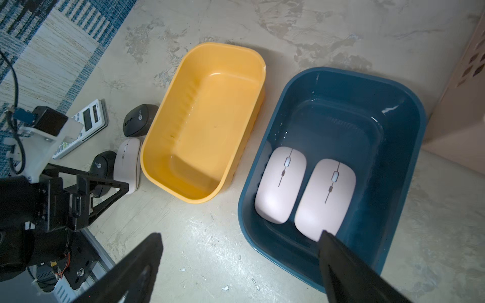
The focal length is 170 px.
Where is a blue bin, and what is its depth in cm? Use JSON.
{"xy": [340, 104], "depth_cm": 27.8}
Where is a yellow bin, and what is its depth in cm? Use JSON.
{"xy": [209, 117], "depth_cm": 34.3}
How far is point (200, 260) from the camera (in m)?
0.290
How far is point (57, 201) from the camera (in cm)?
21.7
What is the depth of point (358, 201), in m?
0.245
